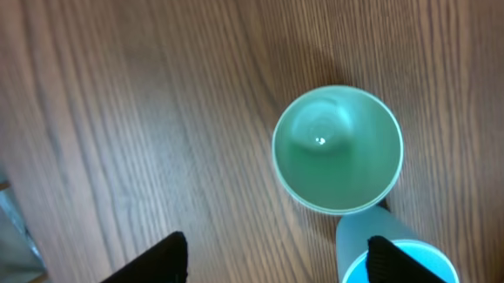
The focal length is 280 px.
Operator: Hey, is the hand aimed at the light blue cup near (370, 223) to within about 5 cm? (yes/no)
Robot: No.
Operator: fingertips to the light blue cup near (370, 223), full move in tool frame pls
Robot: Right 7.1 cm, down 7.8 cm, forward 10.0 cm.
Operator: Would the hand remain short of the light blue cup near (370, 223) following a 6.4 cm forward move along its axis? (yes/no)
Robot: Yes.
